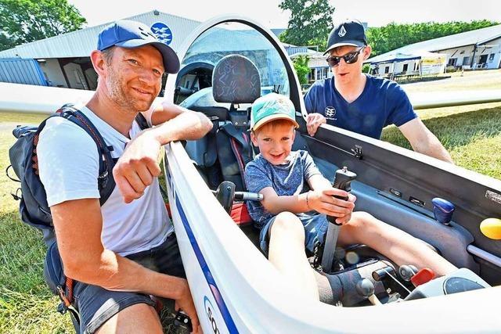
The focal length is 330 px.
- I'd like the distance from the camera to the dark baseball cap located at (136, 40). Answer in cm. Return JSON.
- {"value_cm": 87.5}
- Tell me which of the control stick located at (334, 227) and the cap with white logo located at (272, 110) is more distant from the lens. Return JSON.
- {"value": "cap with white logo"}
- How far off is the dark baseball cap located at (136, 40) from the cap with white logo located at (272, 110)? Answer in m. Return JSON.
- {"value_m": 0.454}
